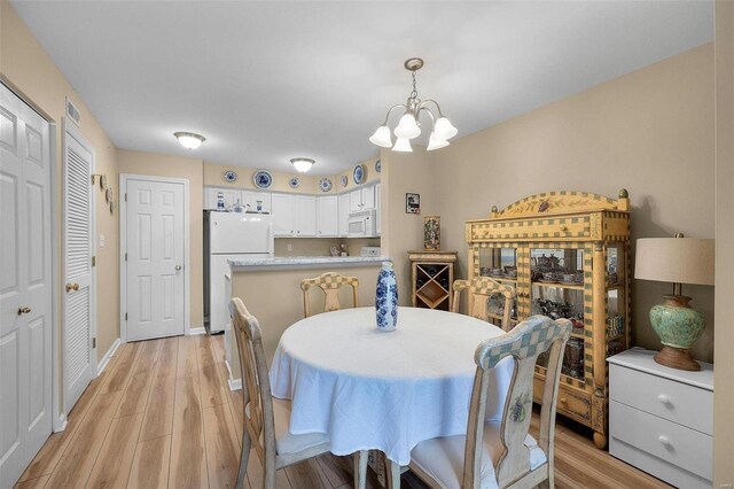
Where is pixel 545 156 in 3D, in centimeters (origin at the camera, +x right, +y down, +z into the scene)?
(148, -73, 271)

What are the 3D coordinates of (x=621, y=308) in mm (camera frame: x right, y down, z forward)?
(1640, 411, 2109)

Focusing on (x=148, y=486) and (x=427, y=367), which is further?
(x=148, y=486)

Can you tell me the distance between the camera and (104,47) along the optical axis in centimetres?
193

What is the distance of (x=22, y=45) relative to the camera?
172cm

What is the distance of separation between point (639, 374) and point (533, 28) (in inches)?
77.7

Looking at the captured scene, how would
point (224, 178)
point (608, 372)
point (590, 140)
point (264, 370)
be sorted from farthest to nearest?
point (224, 178)
point (590, 140)
point (608, 372)
point (264, 370)

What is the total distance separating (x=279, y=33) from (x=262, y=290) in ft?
6.03

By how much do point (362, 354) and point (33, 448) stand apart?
203cm

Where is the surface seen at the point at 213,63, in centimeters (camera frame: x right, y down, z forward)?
(-98, -116, 209)

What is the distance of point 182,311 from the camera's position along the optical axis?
4.26 metres

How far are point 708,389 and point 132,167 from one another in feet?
17.5

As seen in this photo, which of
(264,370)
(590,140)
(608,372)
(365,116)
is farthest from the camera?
(365,116)

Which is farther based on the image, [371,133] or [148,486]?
[371,133]

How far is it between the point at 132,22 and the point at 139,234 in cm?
296

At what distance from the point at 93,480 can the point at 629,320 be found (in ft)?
10.6

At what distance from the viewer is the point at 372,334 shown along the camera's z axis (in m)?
1.66

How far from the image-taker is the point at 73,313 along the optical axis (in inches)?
98.7

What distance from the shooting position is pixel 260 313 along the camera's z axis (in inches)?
107

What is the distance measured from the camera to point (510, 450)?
42.8 inches

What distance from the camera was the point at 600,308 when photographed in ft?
6.51

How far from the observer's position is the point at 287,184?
5.23m

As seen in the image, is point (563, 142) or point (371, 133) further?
point (371, 133)
